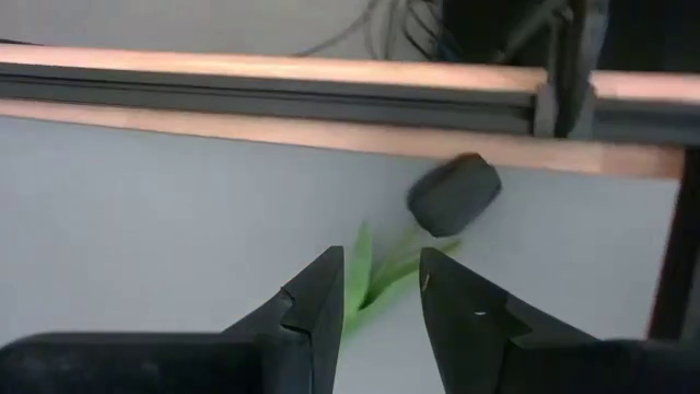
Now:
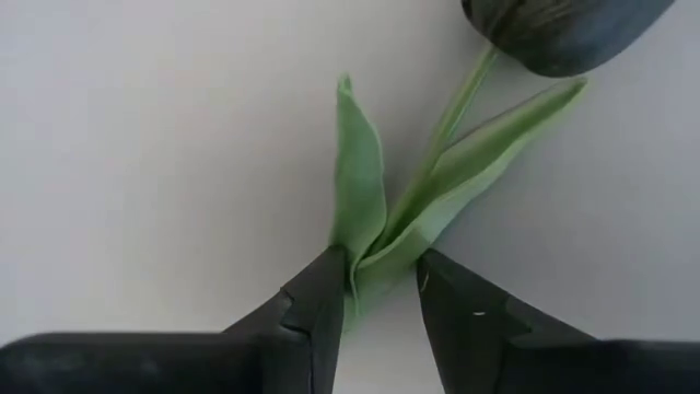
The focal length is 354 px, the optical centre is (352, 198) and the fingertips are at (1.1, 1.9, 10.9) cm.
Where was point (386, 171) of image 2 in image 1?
[371, 267]
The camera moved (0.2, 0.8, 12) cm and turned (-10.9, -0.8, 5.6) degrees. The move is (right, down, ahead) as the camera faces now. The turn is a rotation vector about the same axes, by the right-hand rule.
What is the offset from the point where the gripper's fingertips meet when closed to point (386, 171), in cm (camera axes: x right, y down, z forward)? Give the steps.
Same point in image 1: (371, 267)
Lens distortion: small, but the shift is too small to rely on once the turn is undone
Depth by eye ≈ 9.6 cm
Right of the camera = (x - centre x) * depth / focal length = (386 - 352) * 9.6 / 354 = 0.9 cm
Down from the camera = (y - centre y) * depth / focal length = (171 - 198) * 9.6 / 354 = -0.7 cm
Offset = (right, down, depth) - fingertips = (0.9, -0.7, 9.6) - (1.1, 1.9, 10.9) = (-0.2, -2.6, -1.3) cm
Between the fingers? no
